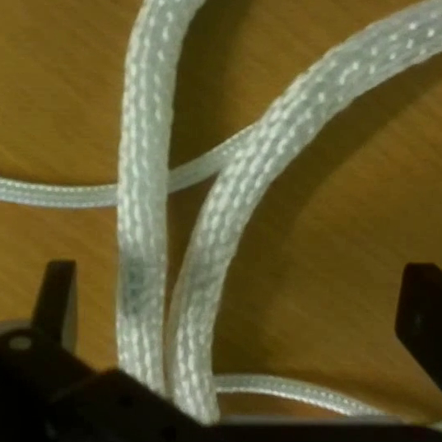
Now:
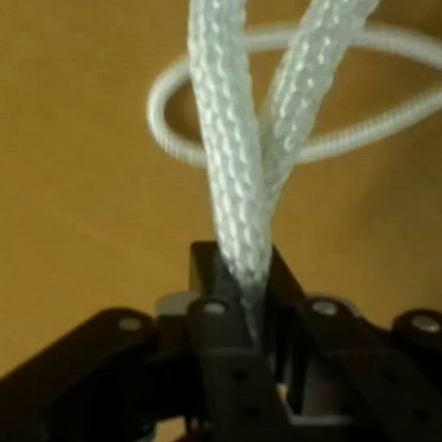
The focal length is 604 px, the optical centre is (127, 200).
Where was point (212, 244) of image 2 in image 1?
on the gripper
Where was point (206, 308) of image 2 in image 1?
on the gripper
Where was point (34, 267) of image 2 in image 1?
out of view
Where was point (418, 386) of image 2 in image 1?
on the gripper
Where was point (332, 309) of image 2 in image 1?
on the gripper
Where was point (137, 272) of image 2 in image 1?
out of view
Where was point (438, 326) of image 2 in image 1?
on the gripper
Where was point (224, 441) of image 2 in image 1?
on the gripper
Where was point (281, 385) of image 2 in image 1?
on the gripper
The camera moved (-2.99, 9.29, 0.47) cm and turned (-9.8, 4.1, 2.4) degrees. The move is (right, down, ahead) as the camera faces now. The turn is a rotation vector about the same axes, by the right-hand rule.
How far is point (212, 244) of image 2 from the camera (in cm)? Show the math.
Same point in image 1: it moves with the camera, so can't triangulate
Depth: about 16.4 cm
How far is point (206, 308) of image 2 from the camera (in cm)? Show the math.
Same point in image 1: it moves with the camera, so can't triangulate
Depth: about 12.7 cm
